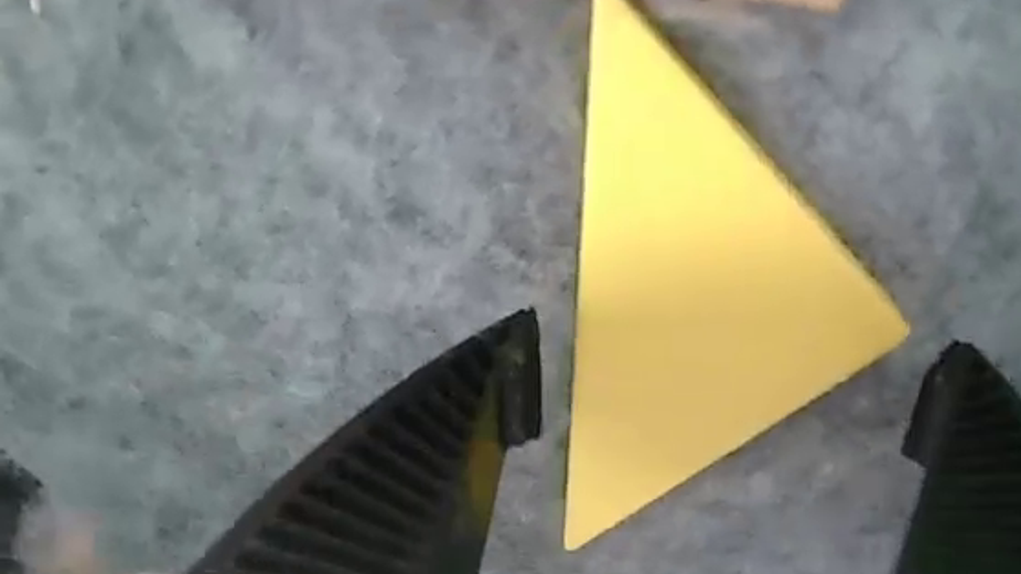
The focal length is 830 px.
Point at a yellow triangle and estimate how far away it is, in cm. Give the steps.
Location: (725, 308)
Edges: (580, 263), (869, 278)
Apparent size = sqrt((869 - 580)^2 + (278 - 263)^2) = 289 px
Real size ≈ 4.1 cm
Depth = focal length * real size / apparent size = 830 * 4.1 / 289 = 11.8 cm
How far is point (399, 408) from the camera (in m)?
0.101
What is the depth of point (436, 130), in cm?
11.9
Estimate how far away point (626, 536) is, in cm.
15.3
